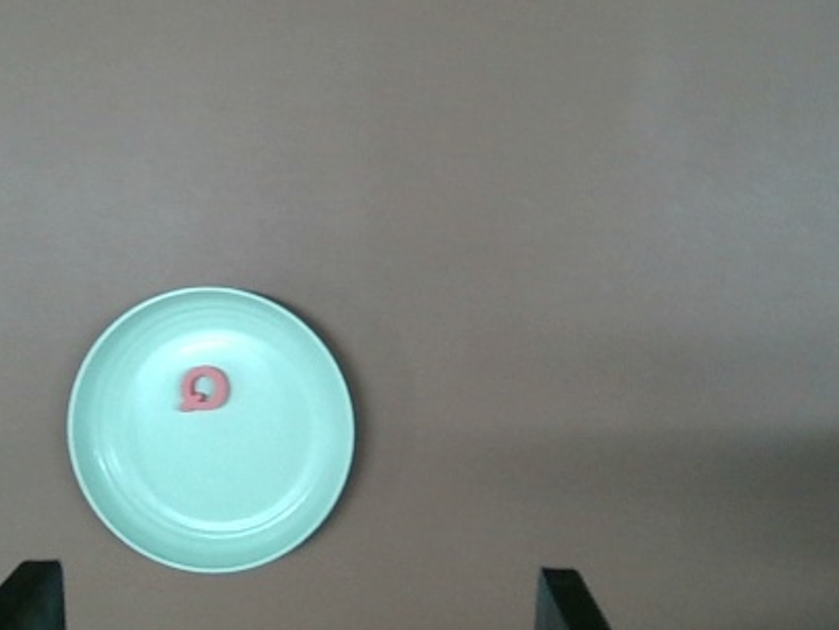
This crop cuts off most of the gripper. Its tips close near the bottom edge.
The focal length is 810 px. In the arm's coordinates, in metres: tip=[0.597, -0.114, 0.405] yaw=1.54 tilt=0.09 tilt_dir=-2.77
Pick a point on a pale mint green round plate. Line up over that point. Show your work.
Pale mint green round plate: at (210, 401)
Going straight down, the gripper lands at: (361, 391)
Gap right in the image ≈ -0.107 m
Gap up in the image ≈ -0.004 m
Image right, in the arm's axes = (cos(yaw), sin(yaw)) = (cos(1.54), sin(1.54)) = (0.031, 1.000)
Image up, in the arm's axes = (-sin(yaw), cos(yaw)) = (-1.000, 0.031)
Move = gap right × image right + gap up × image up = -0.107 × (0.031, 1.000) + (-0.004) × (-1.000, 0.031) = (0.001, -0.107) m
Goal = tip + move = (0.597, -0.114) + (0.001, -0.107) = (0.598, -0.221) m
Length of the move = √(0.001² + (-0.107)²) = 0.107 m
Lined up already (within 0.02 m)? 0.107 ≥ 0.02, so no
